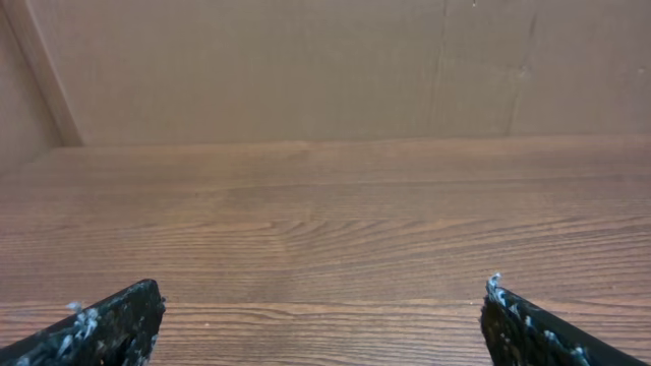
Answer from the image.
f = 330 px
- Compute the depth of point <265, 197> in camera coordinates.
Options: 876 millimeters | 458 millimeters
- 458 millimeters
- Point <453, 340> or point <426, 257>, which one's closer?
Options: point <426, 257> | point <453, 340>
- point <453, 340>
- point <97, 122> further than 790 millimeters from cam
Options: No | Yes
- No
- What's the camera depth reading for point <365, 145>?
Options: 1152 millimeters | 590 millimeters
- 590 millimeters
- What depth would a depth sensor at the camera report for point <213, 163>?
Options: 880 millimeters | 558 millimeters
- 558 millimeters
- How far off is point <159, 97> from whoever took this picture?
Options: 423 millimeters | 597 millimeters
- 597 millimeters
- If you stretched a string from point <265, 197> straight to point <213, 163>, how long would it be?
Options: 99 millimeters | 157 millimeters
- 157 millimeters
